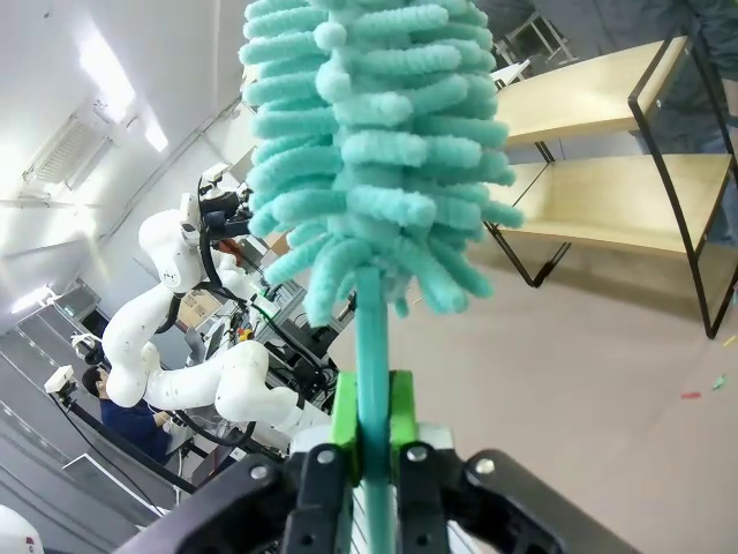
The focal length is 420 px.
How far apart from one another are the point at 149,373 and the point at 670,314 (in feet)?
3.842

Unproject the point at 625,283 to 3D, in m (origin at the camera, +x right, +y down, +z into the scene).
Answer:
(0.441, -0.005, 0.622)

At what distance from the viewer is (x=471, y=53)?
9.2 cm

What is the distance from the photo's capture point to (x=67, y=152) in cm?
241.8

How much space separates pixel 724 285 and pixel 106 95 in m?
3.365

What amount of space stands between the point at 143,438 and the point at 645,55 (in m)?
3.130

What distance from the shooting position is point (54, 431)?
9.896 ft

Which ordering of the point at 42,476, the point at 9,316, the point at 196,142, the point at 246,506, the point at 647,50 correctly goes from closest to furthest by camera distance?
1. the point at 246,506
2. the point at 647,50
3. the point at 42,476
4. the point at 9,316
5. the point at 196,142

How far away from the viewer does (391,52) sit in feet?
0.294

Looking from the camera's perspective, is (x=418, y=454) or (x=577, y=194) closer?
(x=418, y=454)

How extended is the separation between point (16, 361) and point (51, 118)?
2.716 m

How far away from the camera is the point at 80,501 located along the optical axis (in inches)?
111.65

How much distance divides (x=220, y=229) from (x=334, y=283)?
0.733m

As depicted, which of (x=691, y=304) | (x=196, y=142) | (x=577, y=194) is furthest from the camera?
(x=196, y=142)

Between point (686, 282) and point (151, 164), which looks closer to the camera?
point (686, 282)

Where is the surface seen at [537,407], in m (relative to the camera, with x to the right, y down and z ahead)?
(0.268, 0.192, 0.604)

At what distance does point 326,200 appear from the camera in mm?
100

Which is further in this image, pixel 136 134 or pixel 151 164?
pixel 151 164

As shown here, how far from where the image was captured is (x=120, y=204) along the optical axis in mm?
4965

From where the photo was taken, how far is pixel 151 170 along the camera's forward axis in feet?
16.641

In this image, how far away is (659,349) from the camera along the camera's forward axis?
498mm

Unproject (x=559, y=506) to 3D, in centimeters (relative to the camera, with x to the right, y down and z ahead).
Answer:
(4.1, 4.8, 7.5)

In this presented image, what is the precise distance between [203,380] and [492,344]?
27.95 inches
